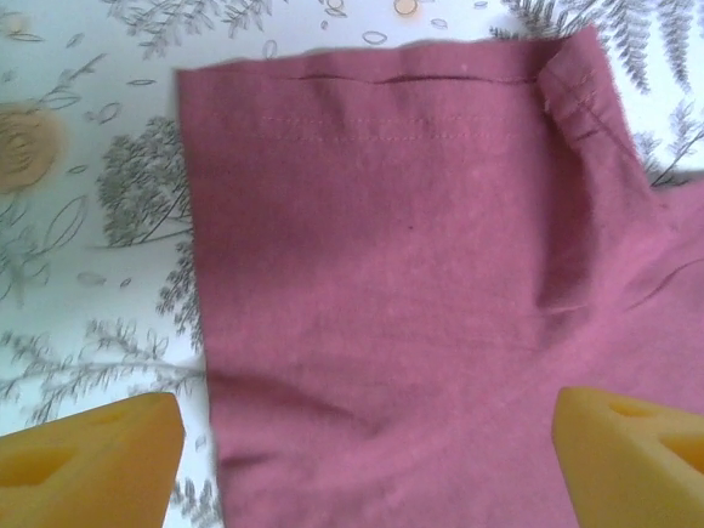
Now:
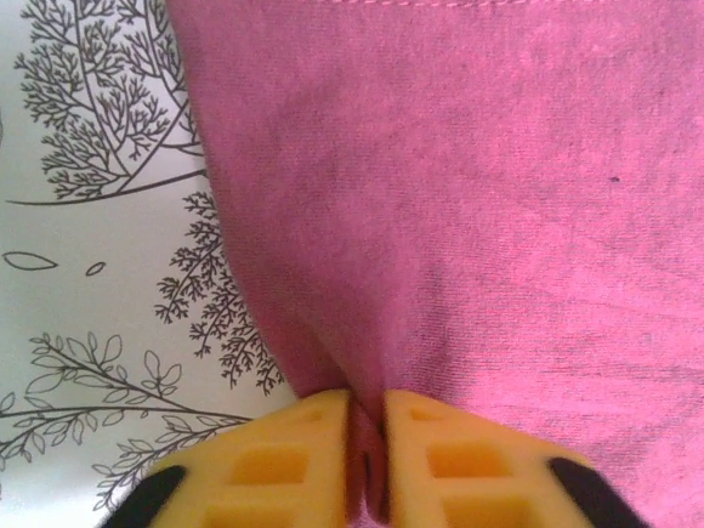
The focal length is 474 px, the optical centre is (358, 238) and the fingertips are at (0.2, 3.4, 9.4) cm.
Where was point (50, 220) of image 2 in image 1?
[104, 256]
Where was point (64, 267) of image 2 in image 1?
[109, 282]
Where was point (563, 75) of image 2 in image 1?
[379, 174]
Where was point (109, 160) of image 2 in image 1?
[138, 225]
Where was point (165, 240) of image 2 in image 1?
[164, 267]
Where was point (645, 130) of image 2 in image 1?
[424, 202]
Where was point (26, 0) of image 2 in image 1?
[106, 150]
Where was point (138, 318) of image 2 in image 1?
[146, 310]
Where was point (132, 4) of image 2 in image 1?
[156, 151]
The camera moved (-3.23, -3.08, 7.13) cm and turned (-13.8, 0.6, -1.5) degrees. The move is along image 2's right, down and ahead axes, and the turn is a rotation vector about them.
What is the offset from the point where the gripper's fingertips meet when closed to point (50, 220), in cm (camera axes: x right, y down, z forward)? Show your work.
Same point in image 1: (104, 256)
Lens distortion: small
Without the rotation = (104, 256) rotated by (13.8, -0.6, 1.5) degrees = (93, 133)
Parallax in y = 133 - 220 = -87 px
Pixels from centre = 133 - 238 = -105 px
Depth = (focal length · move down - pixels from centre · move ahead) / parallax = (474 · (-3.08) - (-105) · 7.13) / (-87) = (-1459.92 - (-748.65)) / (-87) = -711.27 / (-87) = 8.2 cm
Right of the camera = (x - centre x) · depth / focal length = (50 - 358) · 8.2 / 474 = -5.3 cm
Down from the camera = (y - centre y) · depth / focal length = (220 - 238) · 8.2 / 474 = -0.3 cm
Offset = (right, down, depth) - fingertips = (-5.3, -0.3, 8.2) - (0.2, 3.4, 9.4) = (-5.5, -3.7, -1.2) cm
Between the fingers? no
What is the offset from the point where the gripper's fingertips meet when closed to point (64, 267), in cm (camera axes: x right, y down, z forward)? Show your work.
Same point in image 1: (109, 282)
Lens distortion: small
Without the rotation = (109, 282) rotated by (13.8, -0.6, 1.5) degrees = (101, 160)
Parallax in y = 160 - 267 = -107 px
Pixels from centre = 160 - 238 = -78 px
Depth = (focal length · move down - pixels from centre · move ahead) / parallax = (474 · (-3.08) - (-78) · 7.13) / (-107) = (-1459.92 - (-556.14)) / (-107) = -903.78 / (-107) = 8.4 cm
Right of the camera = (x - centre x) · depth / focal length = (64 - 358) · 8.4 / 474 = -5.2 cm
Down from the camera = (y - centre y) · depth / focal length = (267 - 238) · 8.4 / 474 = 0.5 cm
Offset = (right, down, depth) - fingertips = (-5.2, 0.5, 8.4) - (0.2, 3.4, 9.4) = (-5.4, -2.9, -1.0) cm
Between the fingers? no
